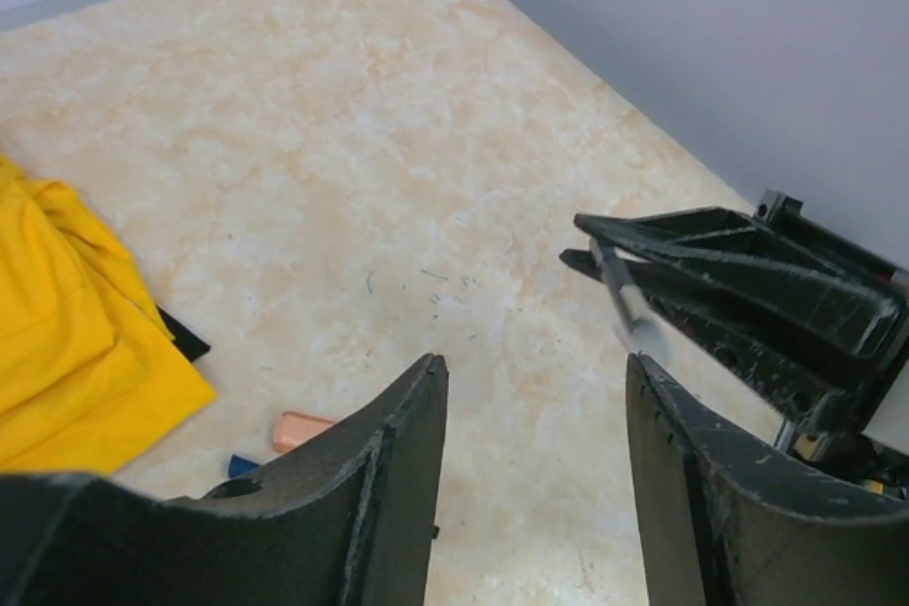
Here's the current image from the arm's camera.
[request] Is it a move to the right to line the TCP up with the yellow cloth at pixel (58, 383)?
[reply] Nope
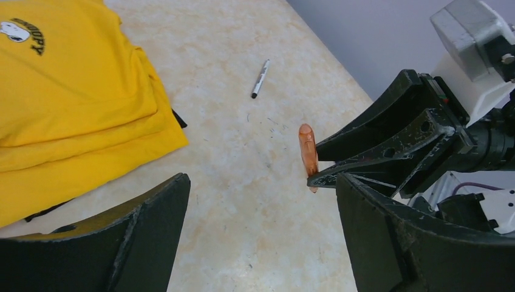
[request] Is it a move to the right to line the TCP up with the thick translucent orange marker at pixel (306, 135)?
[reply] Yep
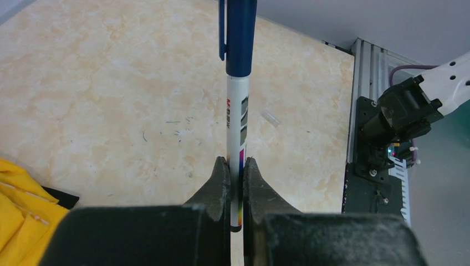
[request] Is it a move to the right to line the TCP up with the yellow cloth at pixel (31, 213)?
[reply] Nope
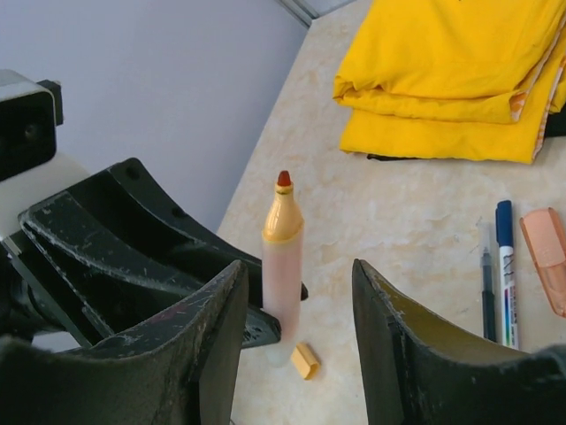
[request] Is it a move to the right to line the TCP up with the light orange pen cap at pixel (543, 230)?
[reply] Yep
